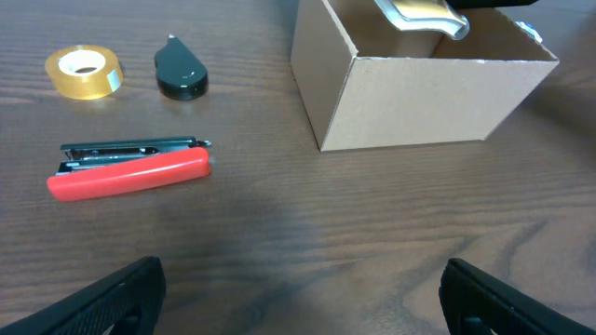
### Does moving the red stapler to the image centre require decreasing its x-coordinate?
No.

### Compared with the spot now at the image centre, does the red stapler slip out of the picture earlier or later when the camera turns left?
Later.

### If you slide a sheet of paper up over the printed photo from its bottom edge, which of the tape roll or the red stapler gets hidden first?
The red stapler.

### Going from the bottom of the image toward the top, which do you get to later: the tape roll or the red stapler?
The tape roll.

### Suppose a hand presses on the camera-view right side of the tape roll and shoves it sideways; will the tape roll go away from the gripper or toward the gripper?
Away from the gripper.

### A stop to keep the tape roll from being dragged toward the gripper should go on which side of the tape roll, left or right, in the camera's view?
Right.

